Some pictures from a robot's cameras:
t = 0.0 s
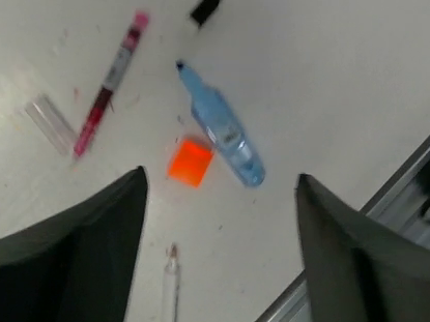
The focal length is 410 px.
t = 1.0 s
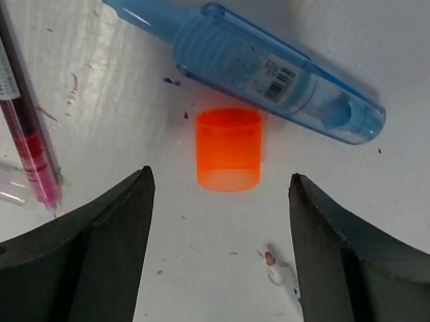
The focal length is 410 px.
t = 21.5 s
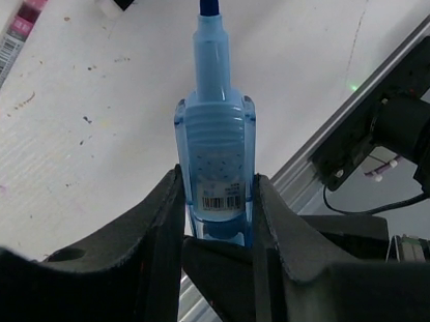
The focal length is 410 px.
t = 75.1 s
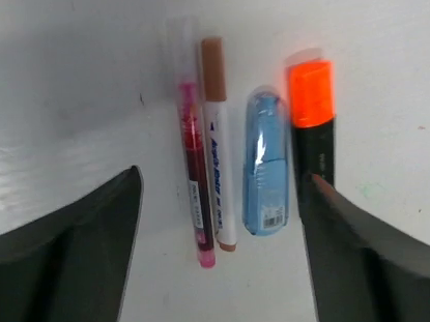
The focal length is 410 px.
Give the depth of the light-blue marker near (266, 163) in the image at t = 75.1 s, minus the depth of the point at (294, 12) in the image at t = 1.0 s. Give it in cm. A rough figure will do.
9 cm.
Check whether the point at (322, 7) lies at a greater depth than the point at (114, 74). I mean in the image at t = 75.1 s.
Yes.
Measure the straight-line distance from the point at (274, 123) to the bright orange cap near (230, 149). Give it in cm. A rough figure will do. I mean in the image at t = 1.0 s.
~2 cm.
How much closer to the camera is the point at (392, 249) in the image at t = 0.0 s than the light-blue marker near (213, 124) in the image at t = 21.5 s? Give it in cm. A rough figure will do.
5 cm.
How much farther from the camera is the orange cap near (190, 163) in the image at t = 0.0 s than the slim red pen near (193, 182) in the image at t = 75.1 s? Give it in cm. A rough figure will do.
10 cm.
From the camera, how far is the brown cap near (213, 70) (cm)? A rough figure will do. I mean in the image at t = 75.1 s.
~20 cm.
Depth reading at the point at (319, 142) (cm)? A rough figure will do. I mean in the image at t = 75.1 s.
~23 cm.
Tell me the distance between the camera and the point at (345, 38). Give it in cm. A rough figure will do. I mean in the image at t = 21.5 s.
~36 cm.
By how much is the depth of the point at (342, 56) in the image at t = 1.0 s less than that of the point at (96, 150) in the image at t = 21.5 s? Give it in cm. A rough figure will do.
12 cm.
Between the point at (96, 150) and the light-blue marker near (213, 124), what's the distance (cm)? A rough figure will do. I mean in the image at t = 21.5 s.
~16 cm.
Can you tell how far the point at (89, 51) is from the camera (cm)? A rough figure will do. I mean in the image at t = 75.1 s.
~18 cm.
